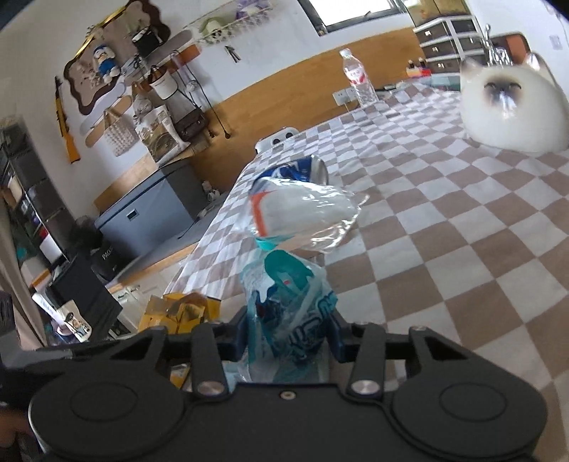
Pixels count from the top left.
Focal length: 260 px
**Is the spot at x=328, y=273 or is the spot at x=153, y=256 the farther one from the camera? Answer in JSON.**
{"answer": "spot at x=153, y=256"}

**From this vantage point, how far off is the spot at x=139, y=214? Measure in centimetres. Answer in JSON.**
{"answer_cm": 143.9}

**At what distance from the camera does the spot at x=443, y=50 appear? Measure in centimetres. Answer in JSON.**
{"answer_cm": 82.4}

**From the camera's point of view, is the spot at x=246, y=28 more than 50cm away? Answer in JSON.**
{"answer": true}

